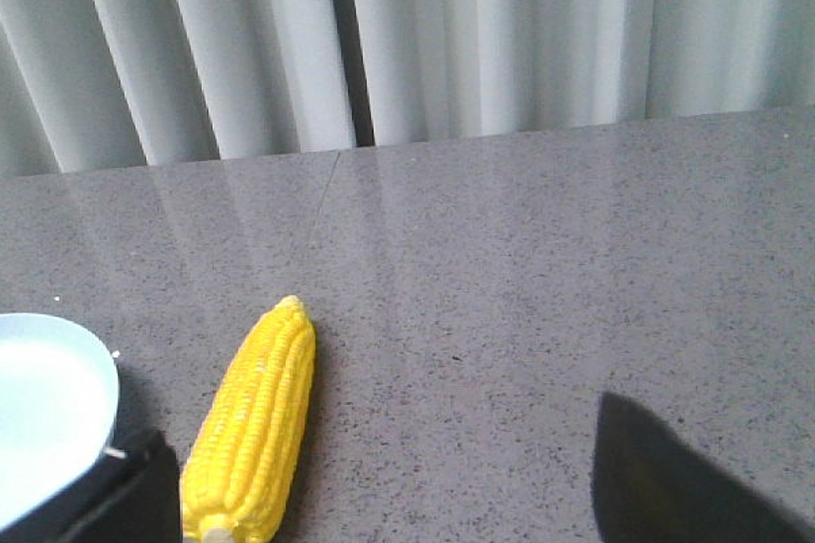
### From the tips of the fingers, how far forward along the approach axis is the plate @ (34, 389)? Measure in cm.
27.6 centimetres

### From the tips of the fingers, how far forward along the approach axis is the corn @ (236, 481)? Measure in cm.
14.2 centimetres

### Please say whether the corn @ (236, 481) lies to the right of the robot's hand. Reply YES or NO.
NO

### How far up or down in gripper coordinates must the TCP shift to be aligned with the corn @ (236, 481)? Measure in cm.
10.7 centimetres down

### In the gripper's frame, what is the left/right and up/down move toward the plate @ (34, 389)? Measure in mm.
222 millimetres left / 137 millimetres down

